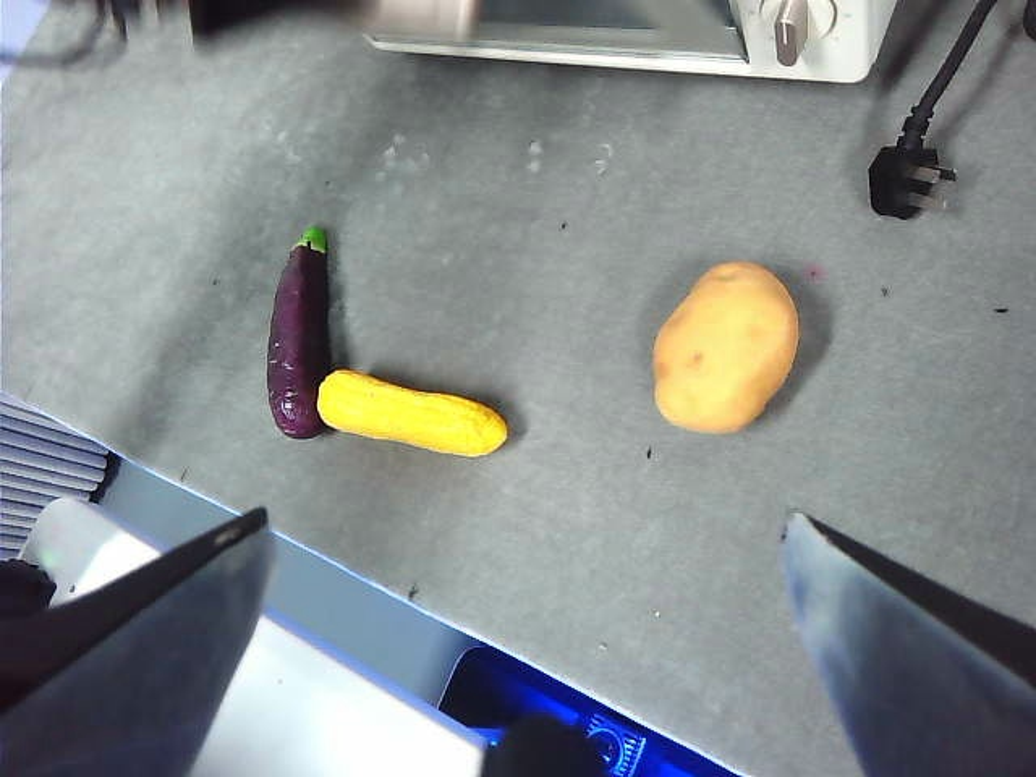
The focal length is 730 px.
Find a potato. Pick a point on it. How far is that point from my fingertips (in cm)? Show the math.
Where the fingertips would meet: pixel (530, 527), depth ≈ 13.4 cm
Potato: pixel (724, 347), depth ≈ 35.2 cm
Ahead = object depth - fingertip depth = 35.2 - 13.4 = 21.8 cm
Right of the fingertips ≈ 9.3 cm
Down from the fingertips ≈ -4.5 cm
Distance = √(ahead² + right² + down²) = √(21.8² + 9.3² + (-4.5)²) = 24.1 cm
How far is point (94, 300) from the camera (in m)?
0.652
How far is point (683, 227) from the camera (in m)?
0.443
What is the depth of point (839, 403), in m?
0.376
